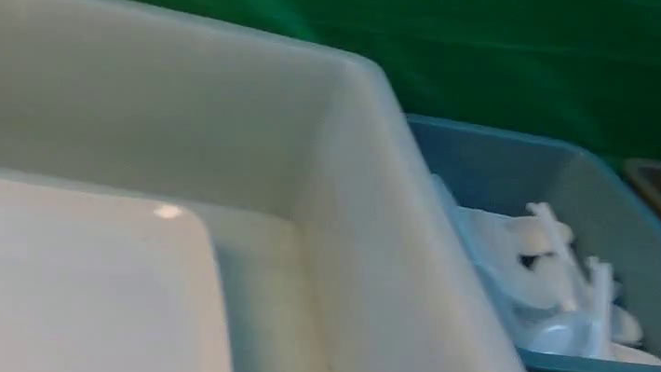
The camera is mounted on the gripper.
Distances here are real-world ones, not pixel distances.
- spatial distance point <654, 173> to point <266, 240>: 14.3 inches
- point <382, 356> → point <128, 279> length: 6.7 inches
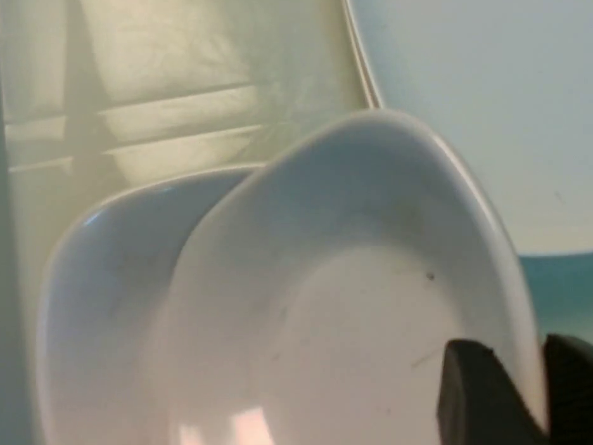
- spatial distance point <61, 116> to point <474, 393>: 8.8 inches
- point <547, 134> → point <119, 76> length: 7.4 inches
